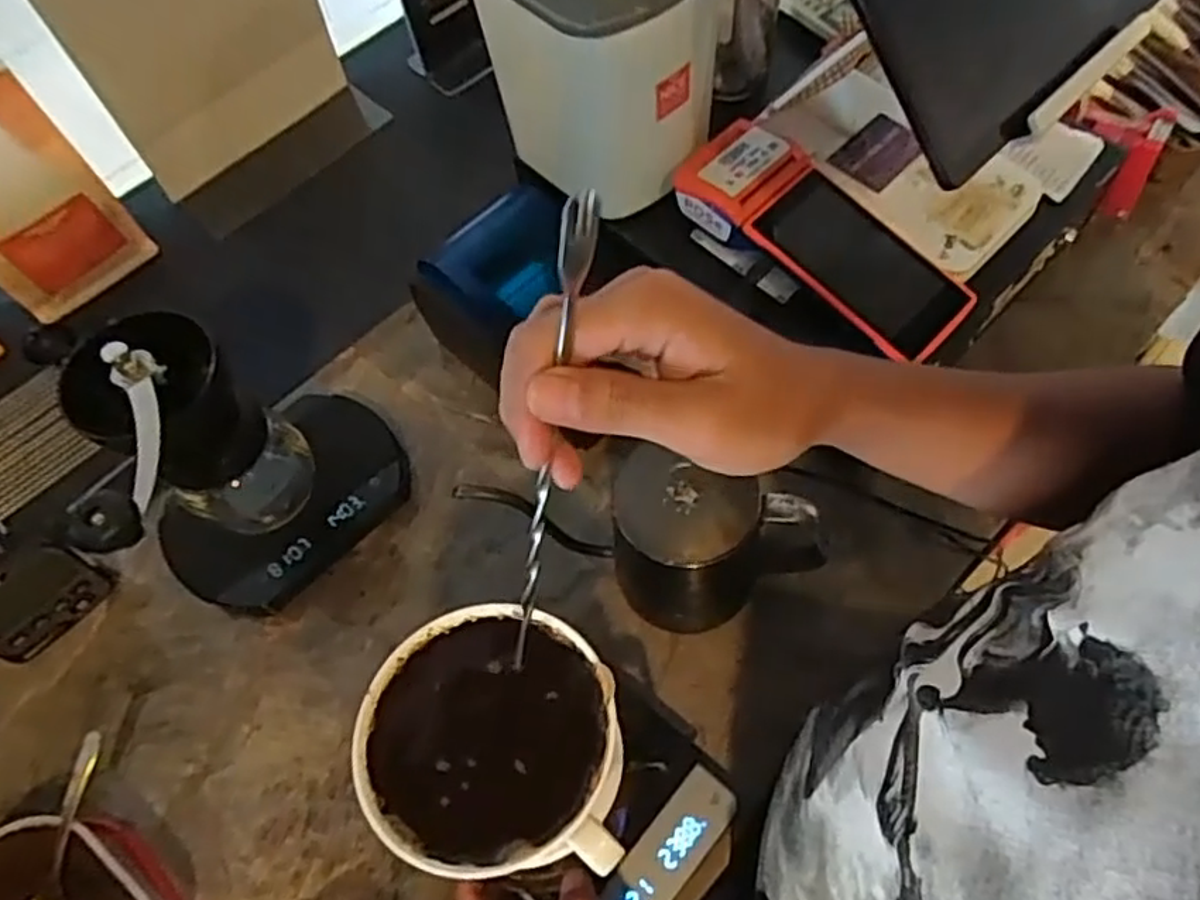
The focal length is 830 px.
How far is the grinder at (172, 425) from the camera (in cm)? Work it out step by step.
Edge pixels: (94, 339), (274, 532)
Real size ≈ 16.4 cm
Size in pixels = √((274 - 94)² + (532 - 339)²) = 264 px
Depth = focal length · real size / size in pixels = 830 · 16.4 / 264 = 51.6 cm
